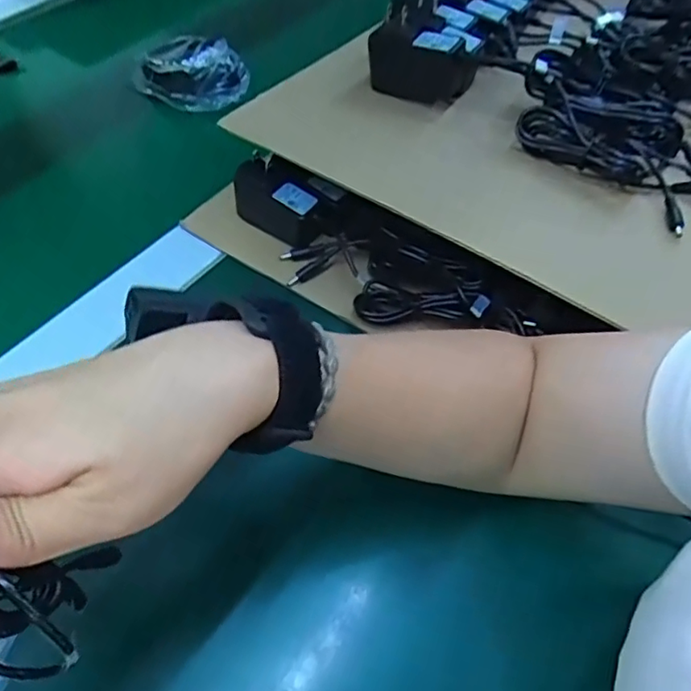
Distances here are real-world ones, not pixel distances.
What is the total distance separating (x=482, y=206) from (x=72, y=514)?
0.419 m

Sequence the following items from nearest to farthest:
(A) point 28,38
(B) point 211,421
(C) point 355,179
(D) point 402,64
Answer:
(B) point 211,421 → (D) point 402,64 → (C) point 355,179 → (A) point 28,38

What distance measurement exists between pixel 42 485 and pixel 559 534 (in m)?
0.277

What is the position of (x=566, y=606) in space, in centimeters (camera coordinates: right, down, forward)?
(12.3, 14.7, 33.8)

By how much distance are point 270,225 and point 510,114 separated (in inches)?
8.63

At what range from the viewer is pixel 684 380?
0.791 ft

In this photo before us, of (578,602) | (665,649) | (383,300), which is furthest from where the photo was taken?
(383,300)

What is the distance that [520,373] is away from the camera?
301 mm

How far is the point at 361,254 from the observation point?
464 mm

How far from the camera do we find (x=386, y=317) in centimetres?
43.1

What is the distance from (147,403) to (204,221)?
32.5 cm

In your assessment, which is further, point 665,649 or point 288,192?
point 288,192

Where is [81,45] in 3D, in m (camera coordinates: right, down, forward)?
(-0.360, -0.407, 0.817)

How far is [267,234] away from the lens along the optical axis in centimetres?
48.7

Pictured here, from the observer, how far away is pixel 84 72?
32.66 inches

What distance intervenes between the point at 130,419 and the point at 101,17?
842 mm

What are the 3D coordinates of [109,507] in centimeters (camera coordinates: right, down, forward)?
(-6.9, 4.8, 16.9)

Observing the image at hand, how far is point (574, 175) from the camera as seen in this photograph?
444 millimetres

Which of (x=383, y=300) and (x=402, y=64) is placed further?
(x=402, y=64)

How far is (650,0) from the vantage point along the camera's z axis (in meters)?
0.602

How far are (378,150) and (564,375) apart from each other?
0.953 ft

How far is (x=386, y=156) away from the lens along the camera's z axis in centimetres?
51.1

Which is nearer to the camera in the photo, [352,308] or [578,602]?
[578,602]
